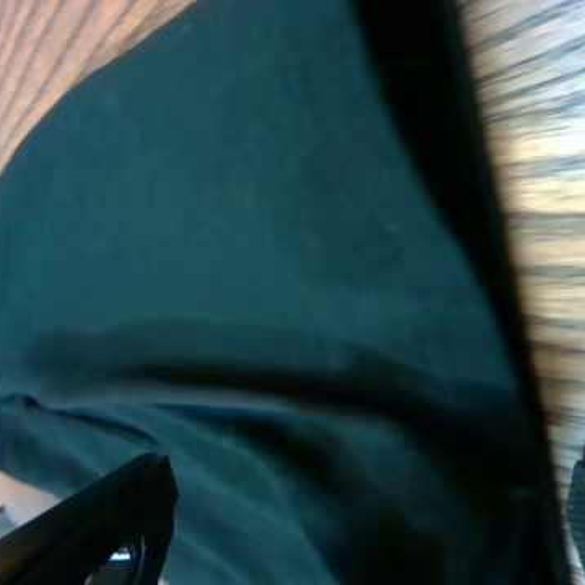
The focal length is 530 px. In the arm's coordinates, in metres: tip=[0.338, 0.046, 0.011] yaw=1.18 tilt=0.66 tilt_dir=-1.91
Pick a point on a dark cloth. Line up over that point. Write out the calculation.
Dark cloth: pixel (195, 298)
Going straight down, the gripper lands at: (441, 415)
Error right in the image: about -0.088 m
Error up in the image: about -0.001 m
Image right, in the arm's axes = (cos(yaw), sin(yaw)) = (cos(1.18), sin(1.18)) = (0.381, 0.925)
Image up, in the arm's axes = (-sin(yaw), cos(yaw)) = (-0.925, 0.381)
Move = error right * image right + error up * image up = -0.088 * (0.381, 0.925) + (-0.001) * (-0.925, 0.381) = (-0.033, -0.082) m
Goal = tip + move = (0.338, 0.046) + (-0.033, -0.082) = (0.305, -0.036) m
Length of the move = sqrt((-0.033)^2 + (-0.082)^2) = 0.088 m
Lined up to begin with (within 0.02 m)? 0.088 >= 0.02, so no
